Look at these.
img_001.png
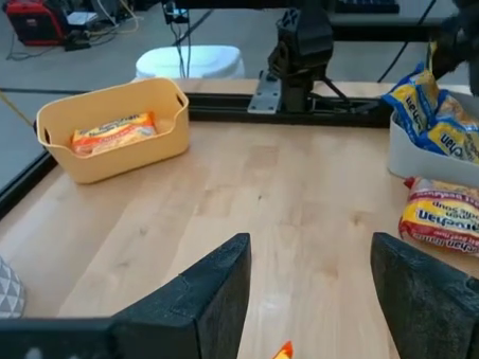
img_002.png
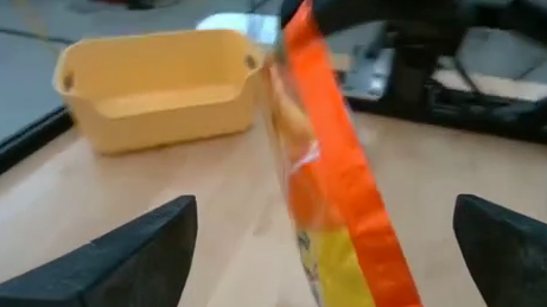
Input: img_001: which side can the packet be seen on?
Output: right
